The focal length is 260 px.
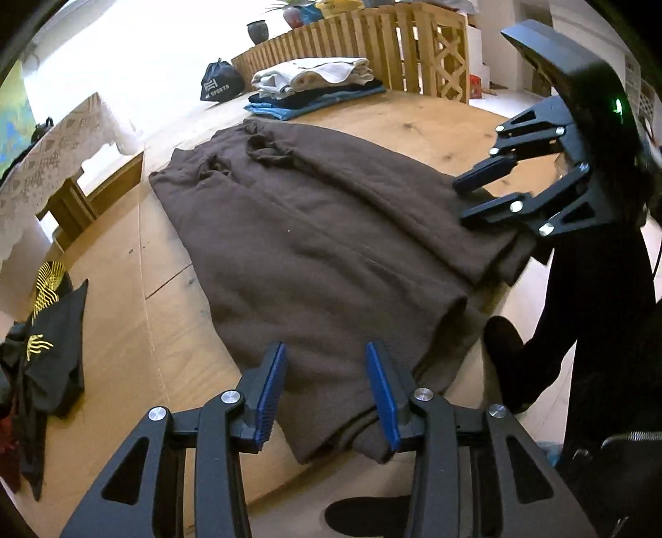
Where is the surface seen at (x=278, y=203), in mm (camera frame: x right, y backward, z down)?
(-42, -206, -64)

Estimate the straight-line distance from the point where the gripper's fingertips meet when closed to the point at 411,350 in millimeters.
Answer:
43

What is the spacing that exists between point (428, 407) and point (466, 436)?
0.017 m

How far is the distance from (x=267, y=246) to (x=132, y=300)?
177mm

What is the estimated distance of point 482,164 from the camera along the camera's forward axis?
16.0 centimetres

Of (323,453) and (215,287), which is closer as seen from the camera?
(323,453)

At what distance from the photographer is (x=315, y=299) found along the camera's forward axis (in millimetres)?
147

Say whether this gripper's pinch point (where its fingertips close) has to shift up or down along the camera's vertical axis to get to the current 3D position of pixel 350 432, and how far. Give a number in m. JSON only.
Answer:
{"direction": "down", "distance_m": 0.035}

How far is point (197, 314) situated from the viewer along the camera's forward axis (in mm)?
185

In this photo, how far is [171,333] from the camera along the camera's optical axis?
0.587ft

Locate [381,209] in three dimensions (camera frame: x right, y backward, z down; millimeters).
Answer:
(41, -189, -55)

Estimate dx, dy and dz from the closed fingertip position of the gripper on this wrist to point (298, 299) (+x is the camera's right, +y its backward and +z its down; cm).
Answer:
(-1.7, -1.8, -2.4)

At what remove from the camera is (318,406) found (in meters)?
0.112

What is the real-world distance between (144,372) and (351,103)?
0.618 metres

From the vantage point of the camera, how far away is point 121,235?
0.318 metres

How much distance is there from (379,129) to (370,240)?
0.281 metres

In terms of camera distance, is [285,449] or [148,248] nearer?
[285,449]

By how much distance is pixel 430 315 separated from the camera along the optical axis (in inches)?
4.91

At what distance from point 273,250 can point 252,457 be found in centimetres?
13.5

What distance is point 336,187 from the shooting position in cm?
21.7

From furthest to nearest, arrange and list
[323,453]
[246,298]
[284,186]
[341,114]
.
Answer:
1. [341,114]
2. [284,186]
3. [246,298]
4. [323,453]

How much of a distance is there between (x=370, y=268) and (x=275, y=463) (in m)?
0.128

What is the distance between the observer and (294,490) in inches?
4.20

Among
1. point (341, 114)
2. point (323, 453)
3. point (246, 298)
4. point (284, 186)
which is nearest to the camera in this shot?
point (323, 453)

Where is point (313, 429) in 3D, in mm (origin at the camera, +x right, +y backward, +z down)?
(-7, -107, 71)

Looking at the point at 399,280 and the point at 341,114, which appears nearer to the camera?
the point at 399,280

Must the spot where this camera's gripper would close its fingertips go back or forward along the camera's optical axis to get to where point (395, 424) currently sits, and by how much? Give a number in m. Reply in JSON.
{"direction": "back", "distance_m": 0.067}
